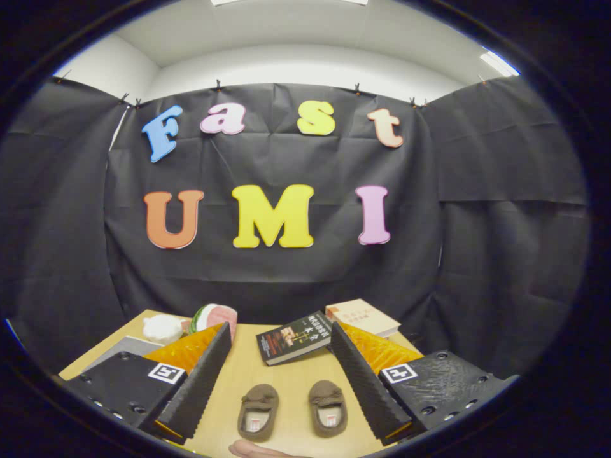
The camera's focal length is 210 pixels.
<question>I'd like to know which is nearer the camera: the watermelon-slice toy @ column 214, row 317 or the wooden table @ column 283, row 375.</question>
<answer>The wooden table.</answer>
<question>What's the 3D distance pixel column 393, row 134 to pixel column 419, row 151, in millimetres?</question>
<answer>~183 millimetres.</answer>
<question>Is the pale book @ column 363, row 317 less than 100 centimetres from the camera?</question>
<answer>Yes.</answer>
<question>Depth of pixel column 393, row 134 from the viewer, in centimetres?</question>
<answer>~94.1 centimetres.</answer>
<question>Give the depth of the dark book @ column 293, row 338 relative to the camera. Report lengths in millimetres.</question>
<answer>~575 millimetres.</answer>
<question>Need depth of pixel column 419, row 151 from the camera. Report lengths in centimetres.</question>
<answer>~94.1 centimetres.</answer>
